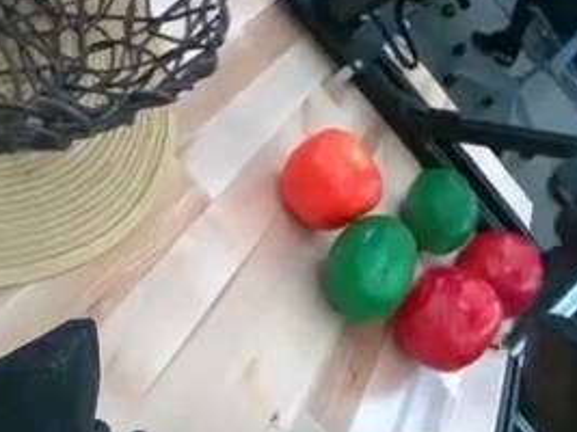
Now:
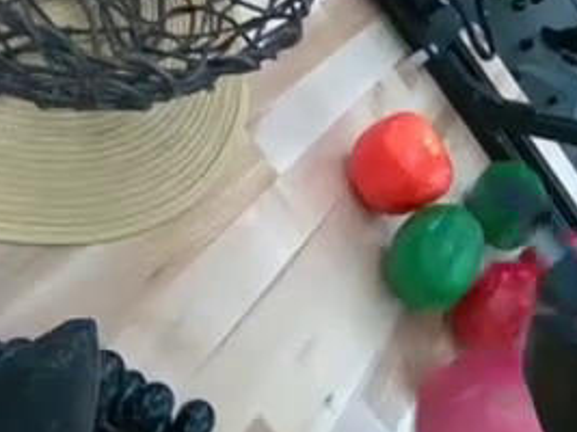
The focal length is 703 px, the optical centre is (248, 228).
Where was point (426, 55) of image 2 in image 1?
[352, 70]
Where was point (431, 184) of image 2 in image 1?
[362, 197]
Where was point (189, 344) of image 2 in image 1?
[129, 376]
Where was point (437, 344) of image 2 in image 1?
[380, 352]
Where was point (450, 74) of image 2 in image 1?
[377, 87]
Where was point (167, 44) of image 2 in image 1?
[89, 79]
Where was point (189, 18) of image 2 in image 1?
[109, 52]
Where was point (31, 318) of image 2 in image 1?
out of view
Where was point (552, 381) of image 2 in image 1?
on the gripper
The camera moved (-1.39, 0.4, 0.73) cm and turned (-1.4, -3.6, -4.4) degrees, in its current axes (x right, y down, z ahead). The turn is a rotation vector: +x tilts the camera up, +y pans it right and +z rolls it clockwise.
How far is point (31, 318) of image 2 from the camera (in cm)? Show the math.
Same point in image 1: out of view, so can't triangulate
Estimated depth: about 33.2 cm
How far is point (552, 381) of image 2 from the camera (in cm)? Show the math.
Same point in image 1: it moves with the camera, so can't triangulate
Estimated depth: about 9.8 cm
